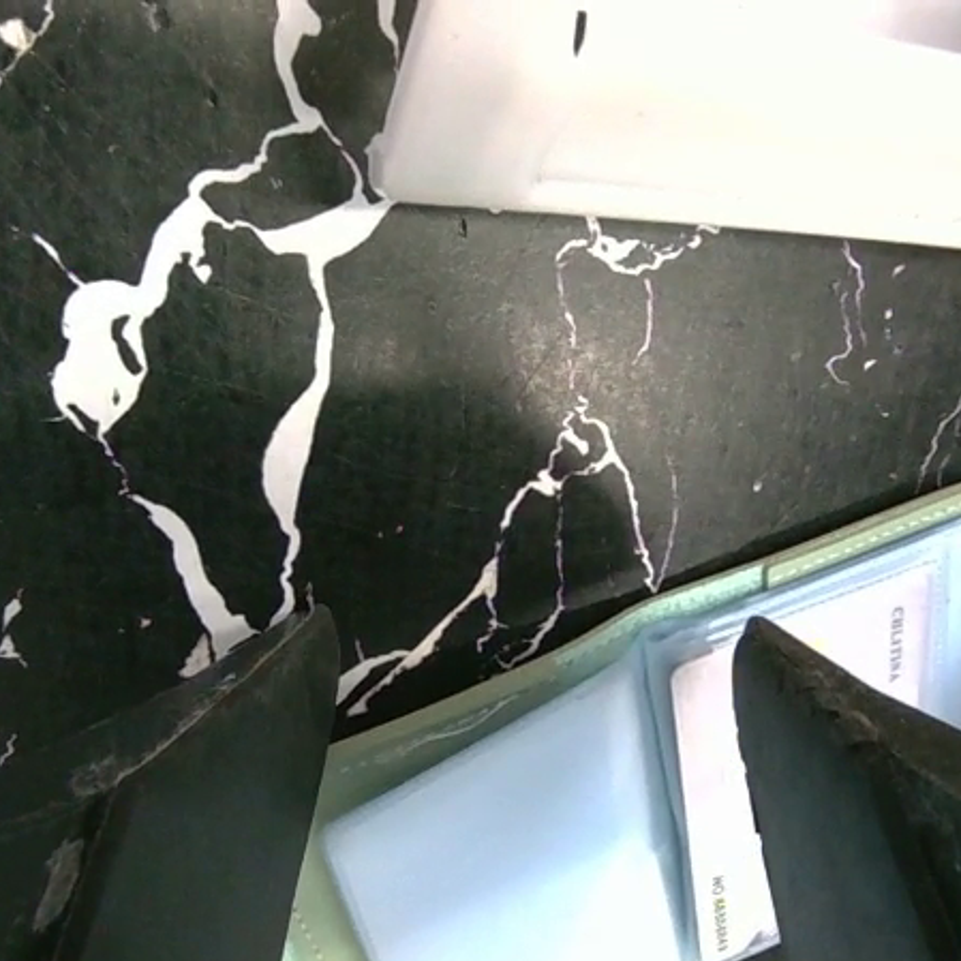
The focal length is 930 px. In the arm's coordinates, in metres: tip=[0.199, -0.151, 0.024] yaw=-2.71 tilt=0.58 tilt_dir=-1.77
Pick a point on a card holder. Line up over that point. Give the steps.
Card holder: at (499, 897)
Where the gripper would land: (502, 598)
Gap right in the image ≈ -0.004 m
Gap up in the image ≈ -0.062 m
Image right, in the arm's axes = (cos(yaw), sin(yaw)) = (cos(-2.71), sin(-2.71)) = (-0.908, -0.418)
Image up, in the arm's axes = (-sin(yaw), cos(yaw)) = (0.418, -0.908)
Move = gap right × image right + gap up × image up = -0.004 × (-0.908, -0.418) + (-0.062) × (0.418, -0.908) = (-0.022, 0.058) m
Goal = tip + move = (0.199, -0.151) + (-0.022, 0.058) = (0.177, -0.093) m
Length of the move = √((-0.022)² + 0.058²) = 0.062 m
Lined up before moving (within 0.02 m)? 0.062 ≥ 0.02, so no
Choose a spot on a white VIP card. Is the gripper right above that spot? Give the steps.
White VIP card: at (863, 626)
Where the gripper would land: (502, 598)
Gap right in the image ≈ 0.074 m
Gap up in the image ≈ -0.018 m
Image right, in the arm's axes = (cos(yaw), sin(yaw)) = (cos(-2.71), sin(-2.71)) = (-0.908, -0.418)
Image up, in the arm's axes = (-sin(yaw), cos(yaw)) = (0.418, -0.908)
Move = gap right × image right + gap up × image up = 0.074 × (-0.908, -0.418) + (-0.018) × (0.418, -0.908) = (-0.075, -0.015) m
Goal = tip + move = (0.199, -0.151) + (-0.075, -0.015) = (0.124, -0.166) m
Length of the move = √((-0.075)² + (-0.015)²) = 0.076 m
Lined up (within 0.02 m)? 0.076 ≥ 0.02, so no
